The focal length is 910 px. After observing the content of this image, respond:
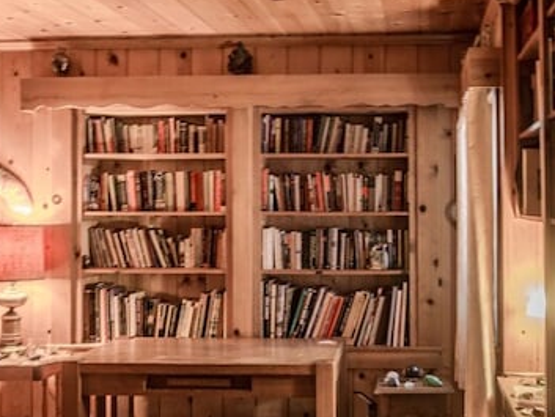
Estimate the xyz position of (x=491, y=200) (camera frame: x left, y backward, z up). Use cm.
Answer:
(-87, -380, 3)

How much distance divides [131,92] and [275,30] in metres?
0.84

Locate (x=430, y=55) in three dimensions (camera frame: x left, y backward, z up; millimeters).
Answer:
(-818, -5014, 823)

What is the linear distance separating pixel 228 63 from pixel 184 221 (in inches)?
37.7

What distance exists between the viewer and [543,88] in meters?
2.92

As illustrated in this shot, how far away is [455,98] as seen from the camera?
479cm

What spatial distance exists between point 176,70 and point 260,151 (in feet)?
2.16

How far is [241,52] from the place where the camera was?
4.95 meters

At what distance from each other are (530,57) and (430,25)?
135cm

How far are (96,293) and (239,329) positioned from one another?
85cm

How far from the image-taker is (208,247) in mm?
5128

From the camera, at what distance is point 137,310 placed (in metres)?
5.10

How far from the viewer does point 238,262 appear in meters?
4.99

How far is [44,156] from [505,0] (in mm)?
2634

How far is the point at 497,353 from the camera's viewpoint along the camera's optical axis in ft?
12.8

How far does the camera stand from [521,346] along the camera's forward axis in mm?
3822

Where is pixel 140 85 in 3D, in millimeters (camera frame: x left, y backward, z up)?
(735, -4861, 659)

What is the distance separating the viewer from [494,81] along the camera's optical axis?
371 cm
